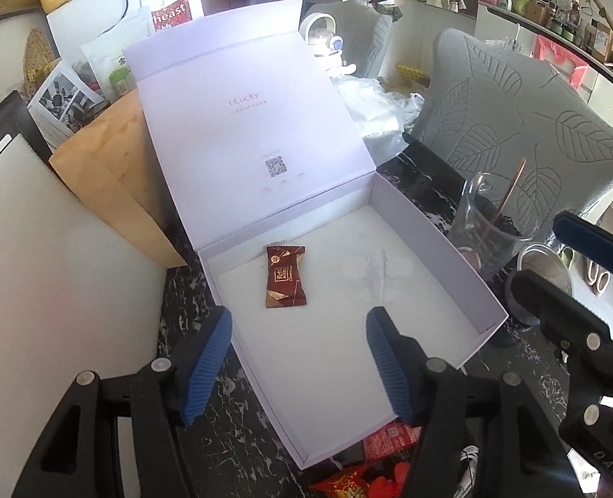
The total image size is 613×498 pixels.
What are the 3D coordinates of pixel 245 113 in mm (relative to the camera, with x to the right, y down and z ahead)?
(-67, -148, 272)

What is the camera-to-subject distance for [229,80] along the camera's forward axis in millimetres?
267

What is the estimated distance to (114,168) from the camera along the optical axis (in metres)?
0.228

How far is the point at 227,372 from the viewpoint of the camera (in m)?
0.249

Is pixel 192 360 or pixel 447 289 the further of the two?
pixel 447 289

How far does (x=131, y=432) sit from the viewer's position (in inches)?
7.27

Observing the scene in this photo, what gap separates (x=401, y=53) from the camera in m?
1.786

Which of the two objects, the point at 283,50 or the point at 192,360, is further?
the point at 283,50

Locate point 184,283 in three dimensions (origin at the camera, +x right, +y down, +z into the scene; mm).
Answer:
(-146, 43, 308)

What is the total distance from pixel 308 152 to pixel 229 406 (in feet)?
0.910

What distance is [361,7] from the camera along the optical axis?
0.477 metres

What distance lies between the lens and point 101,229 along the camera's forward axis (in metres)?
0.224

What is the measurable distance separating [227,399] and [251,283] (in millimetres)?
130

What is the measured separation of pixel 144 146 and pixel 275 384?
289mm

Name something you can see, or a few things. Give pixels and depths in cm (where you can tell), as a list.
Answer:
- red snack packs (363, 487)
- open white box (457, 257): 24.5 cm

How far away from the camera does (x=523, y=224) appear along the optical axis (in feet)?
0.715

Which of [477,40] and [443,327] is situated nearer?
[443,327]

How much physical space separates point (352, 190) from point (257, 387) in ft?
0.769
